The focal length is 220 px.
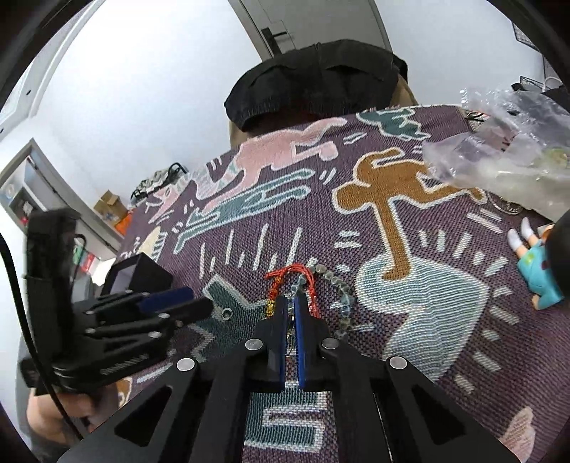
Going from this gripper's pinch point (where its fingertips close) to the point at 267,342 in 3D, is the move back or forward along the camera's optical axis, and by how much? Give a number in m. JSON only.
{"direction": "back", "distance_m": 0.044}

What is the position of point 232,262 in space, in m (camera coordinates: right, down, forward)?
(-0.064, 0.020, 0.245)

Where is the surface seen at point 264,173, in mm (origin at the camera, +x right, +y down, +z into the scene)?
(-39, -115, 340)

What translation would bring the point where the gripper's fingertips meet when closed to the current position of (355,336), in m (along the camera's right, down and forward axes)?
(0.048, 0.030, 0.018)

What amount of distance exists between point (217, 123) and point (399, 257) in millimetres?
1718

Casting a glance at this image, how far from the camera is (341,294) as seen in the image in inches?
6.70

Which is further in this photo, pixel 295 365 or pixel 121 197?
pixel 121 197

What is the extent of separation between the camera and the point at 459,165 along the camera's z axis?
0.150 m

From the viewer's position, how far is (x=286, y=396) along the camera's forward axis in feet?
0.448

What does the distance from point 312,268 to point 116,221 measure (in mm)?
2777

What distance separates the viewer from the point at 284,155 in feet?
1.154

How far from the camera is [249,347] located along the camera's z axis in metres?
0.078

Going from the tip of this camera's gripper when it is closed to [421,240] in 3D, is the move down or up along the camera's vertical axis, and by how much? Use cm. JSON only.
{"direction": "up", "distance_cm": 4.0}

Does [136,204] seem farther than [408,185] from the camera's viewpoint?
Yes

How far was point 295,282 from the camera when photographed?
7.60 inches

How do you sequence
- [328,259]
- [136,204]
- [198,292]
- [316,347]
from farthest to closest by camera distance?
[136,204] → [198,292] → [328,259] → [316,347]

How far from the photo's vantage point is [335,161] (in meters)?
0.288

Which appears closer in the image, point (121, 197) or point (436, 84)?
point (436, 84)

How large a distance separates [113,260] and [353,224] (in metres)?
3.286

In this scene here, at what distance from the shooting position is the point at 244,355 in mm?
73

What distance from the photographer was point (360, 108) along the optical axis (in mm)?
402

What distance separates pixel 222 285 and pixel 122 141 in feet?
6.996

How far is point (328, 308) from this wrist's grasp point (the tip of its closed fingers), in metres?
0.053

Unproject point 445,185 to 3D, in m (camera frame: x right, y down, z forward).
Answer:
(0.172, -0.066, 0.189)

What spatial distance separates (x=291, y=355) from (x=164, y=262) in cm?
25.5

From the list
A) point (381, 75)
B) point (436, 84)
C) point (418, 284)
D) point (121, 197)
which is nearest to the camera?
point (418, 284)

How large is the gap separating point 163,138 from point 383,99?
1.779 meters
